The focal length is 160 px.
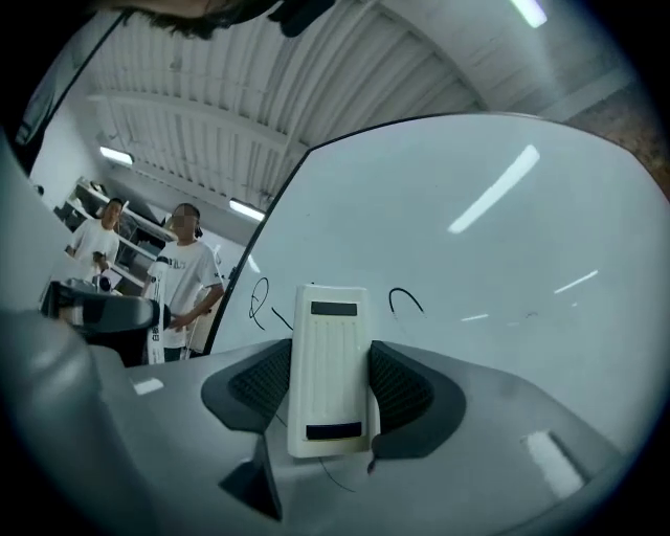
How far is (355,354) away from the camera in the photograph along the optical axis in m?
0.089

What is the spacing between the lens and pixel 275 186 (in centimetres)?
204.5

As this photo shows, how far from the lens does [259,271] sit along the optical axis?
199mm

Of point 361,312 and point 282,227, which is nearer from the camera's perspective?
point 361,312

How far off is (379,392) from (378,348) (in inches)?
1.09

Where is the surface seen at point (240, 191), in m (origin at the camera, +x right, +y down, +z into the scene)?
(-1.582, -1.239, 2.288)

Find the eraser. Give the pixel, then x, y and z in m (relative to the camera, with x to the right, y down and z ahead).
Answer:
(331, 366), at (-0.002, 0.062, 0.086)

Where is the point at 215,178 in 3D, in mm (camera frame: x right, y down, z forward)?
(-2020, -1461, 2103)

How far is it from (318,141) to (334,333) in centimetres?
185.5

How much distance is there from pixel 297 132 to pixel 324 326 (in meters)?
1.854

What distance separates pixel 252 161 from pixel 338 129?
4.076 ft

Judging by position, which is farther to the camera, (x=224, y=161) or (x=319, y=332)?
(x=224, y=161)

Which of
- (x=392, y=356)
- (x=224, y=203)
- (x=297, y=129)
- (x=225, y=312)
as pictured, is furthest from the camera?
(x=224, y=203)

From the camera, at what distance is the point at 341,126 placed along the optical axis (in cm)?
120.1

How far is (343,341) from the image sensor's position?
91 mm

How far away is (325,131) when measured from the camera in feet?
4.185

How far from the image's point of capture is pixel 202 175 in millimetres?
2055

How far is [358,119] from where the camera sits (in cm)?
111.7
